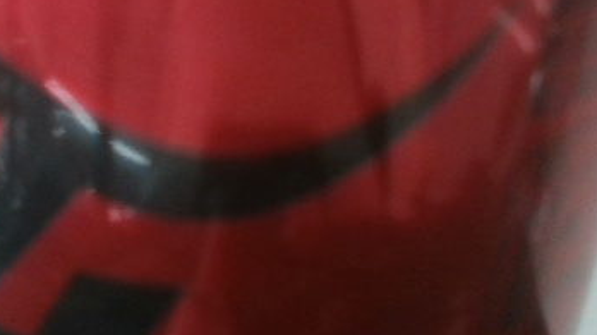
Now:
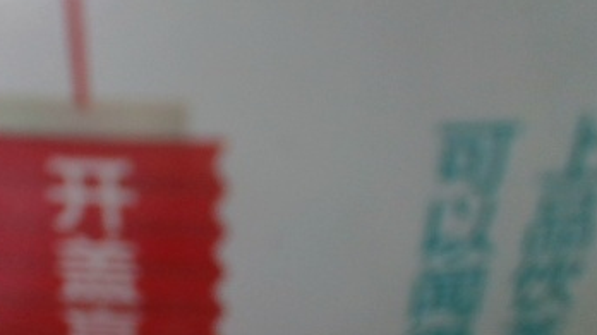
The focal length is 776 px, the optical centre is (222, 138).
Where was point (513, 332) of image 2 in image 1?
on the gripper
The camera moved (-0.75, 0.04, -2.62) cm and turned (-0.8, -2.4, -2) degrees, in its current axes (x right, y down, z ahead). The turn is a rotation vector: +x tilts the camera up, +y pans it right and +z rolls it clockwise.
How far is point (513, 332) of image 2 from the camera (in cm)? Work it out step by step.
In image 1: it moves with the camera, so can't triangulate
Estimated depth ≈ 9.6 cm
